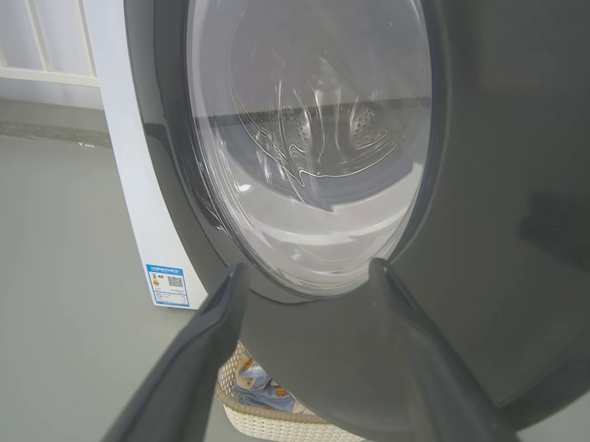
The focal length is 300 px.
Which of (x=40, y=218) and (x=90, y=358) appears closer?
(x=90, y=358)

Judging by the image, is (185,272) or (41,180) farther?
(41,180)

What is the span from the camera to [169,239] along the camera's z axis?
0.528m

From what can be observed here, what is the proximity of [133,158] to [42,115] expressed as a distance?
47.94 inches

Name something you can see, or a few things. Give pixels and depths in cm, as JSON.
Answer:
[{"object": "white railing", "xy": [23, 73], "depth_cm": 118.8}]

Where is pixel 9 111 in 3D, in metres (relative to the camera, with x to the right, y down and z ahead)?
(-1.174, -0.452, 1.279)

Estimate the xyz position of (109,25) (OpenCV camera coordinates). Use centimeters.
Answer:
(-21.8, -23.0, 36.0)

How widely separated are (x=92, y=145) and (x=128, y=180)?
994 mm

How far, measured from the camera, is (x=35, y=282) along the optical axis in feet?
2.227

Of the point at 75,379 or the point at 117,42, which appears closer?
the point at 117,42

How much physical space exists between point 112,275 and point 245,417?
0.482 meters

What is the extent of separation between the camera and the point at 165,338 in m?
0.596

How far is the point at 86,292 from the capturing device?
2.190 ft

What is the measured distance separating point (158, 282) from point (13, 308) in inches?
11.96

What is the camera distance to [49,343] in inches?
22.35

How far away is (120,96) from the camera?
15.82 inches

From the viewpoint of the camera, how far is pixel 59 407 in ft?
1.584

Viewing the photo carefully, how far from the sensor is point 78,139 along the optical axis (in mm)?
1259
